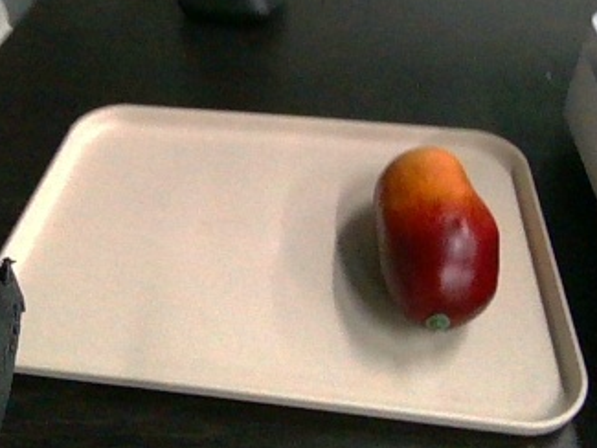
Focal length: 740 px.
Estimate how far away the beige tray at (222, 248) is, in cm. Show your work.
True size ≈ 30.2 cm
Edges: (19, 223), (560, 291)
Size in pixels = √((560 - 19)² + (291 - 223)²) = 545 px
Distance from the camera = focal length · true size / size in pixels = 740 · 30.2 / 545 = 41.0 cm
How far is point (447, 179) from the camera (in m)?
0.389
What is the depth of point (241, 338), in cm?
37.5
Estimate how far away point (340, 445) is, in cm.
33.1
